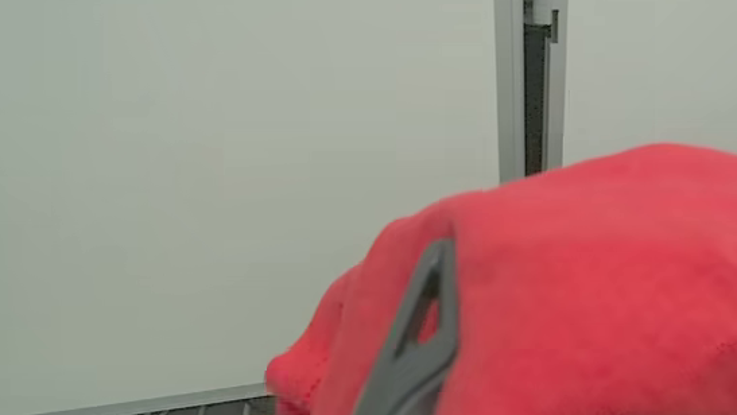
**So how far away from us is pixel x=84, y=103 in this picture (mm)?**
714

**In three-dimensional space, how far apart are pixel x=84, y=103 and pixel x=45, y=355 (mm)?**
314

**How far is pixel x=20, y=240 from where the picture was taken (mm)?**
771

**how far pixel x=20, y=240 from pixel x=461, y=165
I need it in mm.**
483

**Between pixel x=461, y=10 and pixel x=478, y=123, what's the distance (mm)?**
123

**Give me the range from the camera to pixel x=478, y=123. I need it in mm.**
732

